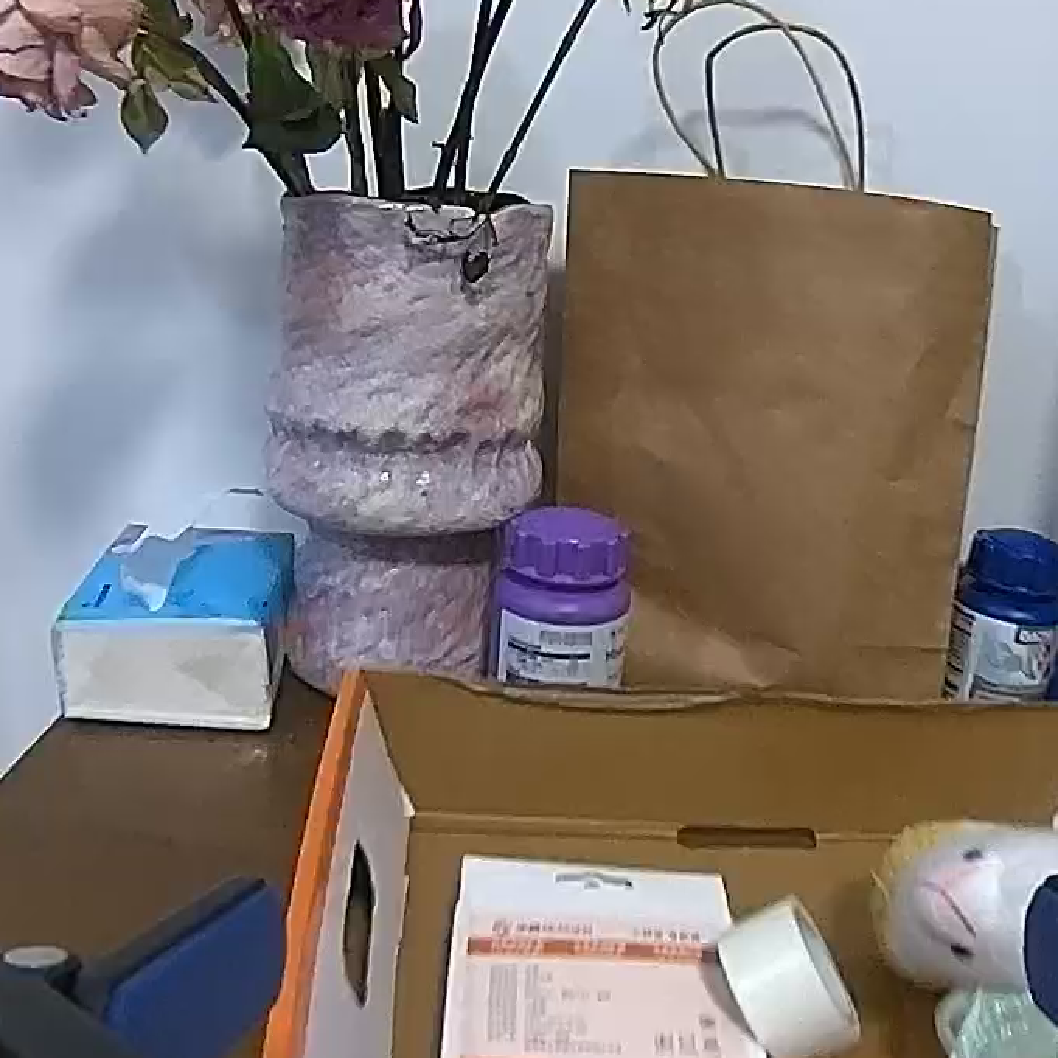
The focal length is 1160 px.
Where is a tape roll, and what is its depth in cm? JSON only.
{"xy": [790, 962], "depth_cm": 32.9}
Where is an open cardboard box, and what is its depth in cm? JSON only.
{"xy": [741, 743], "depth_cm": 46.2}
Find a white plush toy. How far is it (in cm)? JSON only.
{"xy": [959, 901], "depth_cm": 31.3}
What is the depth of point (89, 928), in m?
0.369
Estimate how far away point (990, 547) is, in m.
0.584
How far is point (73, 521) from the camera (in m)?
0.643
